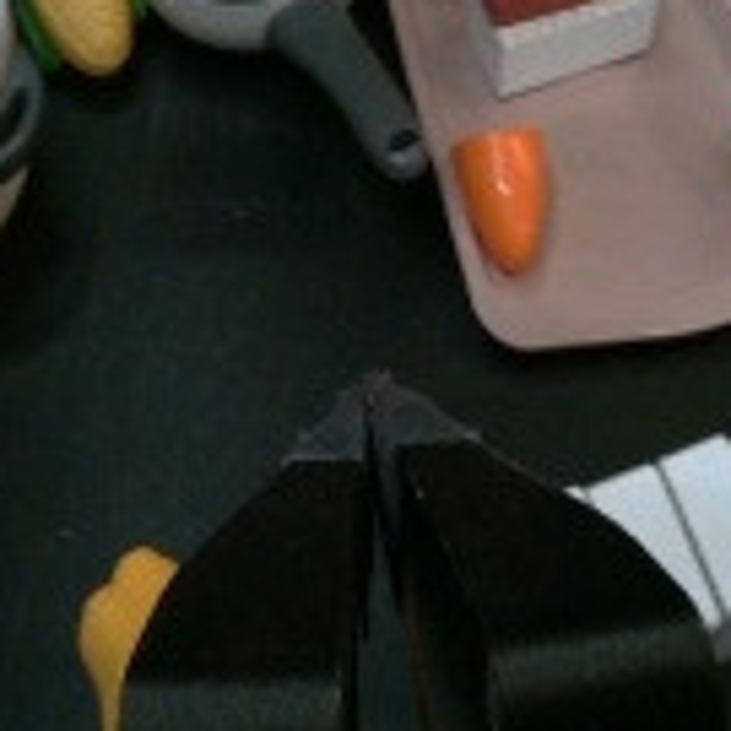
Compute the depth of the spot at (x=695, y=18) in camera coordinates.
0.350 m

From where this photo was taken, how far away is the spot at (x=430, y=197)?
0.313 m

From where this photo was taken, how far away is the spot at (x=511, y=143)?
0.292 m

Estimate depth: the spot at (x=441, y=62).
0.342 m

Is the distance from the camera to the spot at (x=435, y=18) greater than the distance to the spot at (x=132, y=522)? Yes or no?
yes

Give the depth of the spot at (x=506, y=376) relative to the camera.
0.282 m

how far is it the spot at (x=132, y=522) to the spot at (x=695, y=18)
0.270 m

